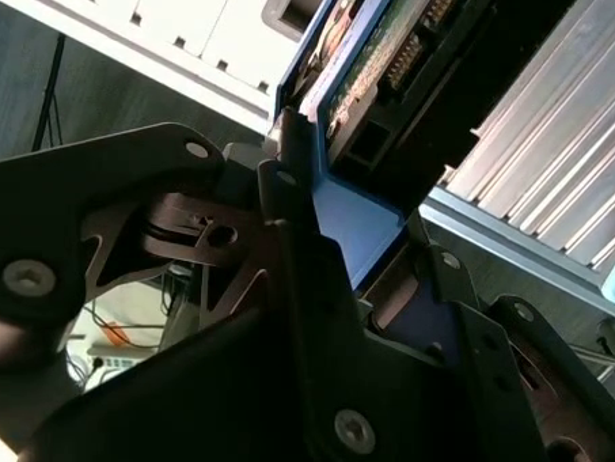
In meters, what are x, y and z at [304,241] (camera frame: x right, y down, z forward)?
(0.000, 0.002, 0.095)

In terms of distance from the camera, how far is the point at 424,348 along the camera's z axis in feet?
0.347

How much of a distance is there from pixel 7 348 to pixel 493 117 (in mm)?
486

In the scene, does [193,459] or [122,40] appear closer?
[193,459]

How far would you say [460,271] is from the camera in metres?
0.126

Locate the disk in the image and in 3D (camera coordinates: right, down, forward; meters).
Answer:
[410, 11], at (0.023, -0.049, 0.118)

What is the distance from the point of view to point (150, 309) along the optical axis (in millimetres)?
1514

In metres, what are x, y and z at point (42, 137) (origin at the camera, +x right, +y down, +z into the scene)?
(-0.634, -0.223, 1.266)

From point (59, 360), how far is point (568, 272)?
1.988 feet

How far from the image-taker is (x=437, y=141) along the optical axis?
0.121 metres

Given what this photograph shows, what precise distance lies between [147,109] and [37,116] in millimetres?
291

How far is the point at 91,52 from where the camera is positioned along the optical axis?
4.147 ft

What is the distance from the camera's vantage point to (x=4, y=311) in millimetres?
65

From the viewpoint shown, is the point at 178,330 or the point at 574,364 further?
the point at 178,330

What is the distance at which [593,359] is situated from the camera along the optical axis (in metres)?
1.598

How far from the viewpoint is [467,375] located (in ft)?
0.289

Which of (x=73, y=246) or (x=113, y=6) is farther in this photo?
(x=113, y=6)
